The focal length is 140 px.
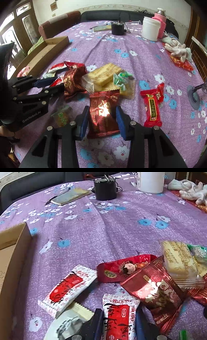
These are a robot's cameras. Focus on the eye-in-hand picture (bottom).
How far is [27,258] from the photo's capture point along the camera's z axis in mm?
202

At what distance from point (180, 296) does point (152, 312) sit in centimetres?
3.2

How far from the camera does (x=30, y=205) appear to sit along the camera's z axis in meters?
0.432

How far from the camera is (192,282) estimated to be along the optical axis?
112mm

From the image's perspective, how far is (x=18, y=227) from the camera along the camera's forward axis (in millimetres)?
222

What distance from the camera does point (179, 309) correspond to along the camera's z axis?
106 millimetres

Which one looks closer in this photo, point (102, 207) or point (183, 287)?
point (183, 287)

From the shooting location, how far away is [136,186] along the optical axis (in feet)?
1.338

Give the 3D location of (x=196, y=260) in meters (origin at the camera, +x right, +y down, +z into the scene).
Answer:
(0.117, 0.001, 0.144)

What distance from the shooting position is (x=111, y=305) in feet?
0.380

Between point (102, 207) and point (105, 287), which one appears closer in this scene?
point (105, 287)

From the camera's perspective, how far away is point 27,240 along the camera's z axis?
218 mm

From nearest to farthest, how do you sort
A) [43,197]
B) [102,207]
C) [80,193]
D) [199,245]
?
[199,245]
[102,207]
[80,193]
[43,197]

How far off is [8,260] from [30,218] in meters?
0.170

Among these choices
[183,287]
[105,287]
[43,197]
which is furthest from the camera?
[43,197]

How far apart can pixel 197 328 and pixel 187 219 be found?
22.3 cm

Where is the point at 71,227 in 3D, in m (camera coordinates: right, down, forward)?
(-0.059, -0.054, 0.244)

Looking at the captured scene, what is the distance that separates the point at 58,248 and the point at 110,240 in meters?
0.081

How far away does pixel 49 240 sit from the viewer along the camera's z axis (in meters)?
0.222

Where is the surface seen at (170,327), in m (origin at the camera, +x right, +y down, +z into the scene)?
(0.061, 0.065, 0.101)

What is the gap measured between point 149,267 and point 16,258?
0.174 m

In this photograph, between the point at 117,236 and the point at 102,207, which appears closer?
the point at 117,236

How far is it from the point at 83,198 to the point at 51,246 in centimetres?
22.3
